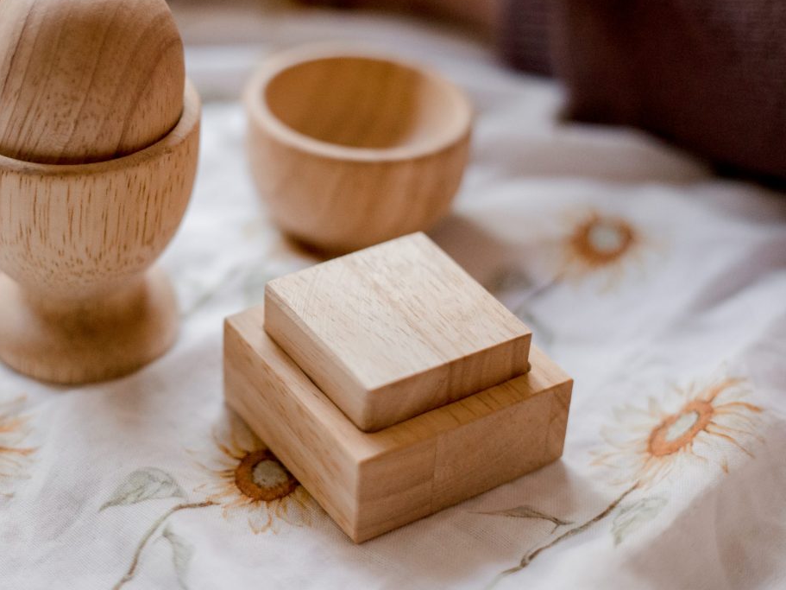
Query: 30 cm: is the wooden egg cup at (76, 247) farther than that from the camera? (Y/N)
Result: Y.
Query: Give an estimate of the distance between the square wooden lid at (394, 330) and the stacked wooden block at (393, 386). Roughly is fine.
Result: Roughly 2 cm.
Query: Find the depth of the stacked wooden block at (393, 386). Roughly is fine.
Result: Roughly 36 cm.
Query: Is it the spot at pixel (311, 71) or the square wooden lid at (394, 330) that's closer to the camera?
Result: The square wooden lid at (394, 330).
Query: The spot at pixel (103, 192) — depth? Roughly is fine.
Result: Roughly 37 cm.
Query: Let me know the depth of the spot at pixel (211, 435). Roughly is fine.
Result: Roughly 40 cm.
